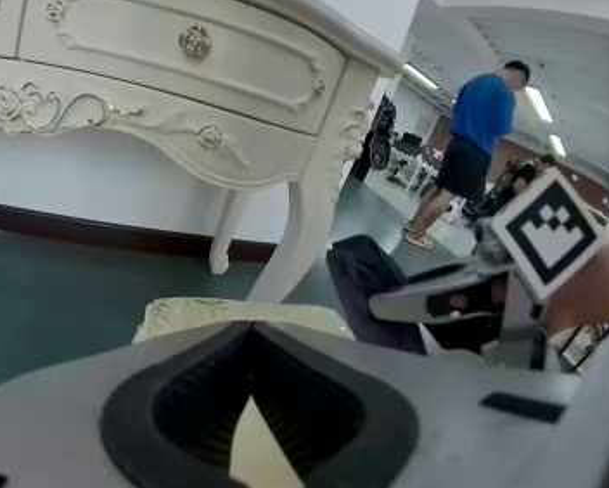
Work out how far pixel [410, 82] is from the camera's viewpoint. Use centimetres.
about 473.2 cm

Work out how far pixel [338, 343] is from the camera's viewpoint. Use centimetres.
about 9.7 cm

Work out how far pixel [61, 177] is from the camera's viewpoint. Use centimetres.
about 53.9 cm

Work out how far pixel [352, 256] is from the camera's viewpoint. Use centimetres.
about 26.3 cm

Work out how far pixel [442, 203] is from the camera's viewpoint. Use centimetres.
about 207.2 cm

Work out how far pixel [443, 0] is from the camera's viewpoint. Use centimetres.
about 224.9 cm

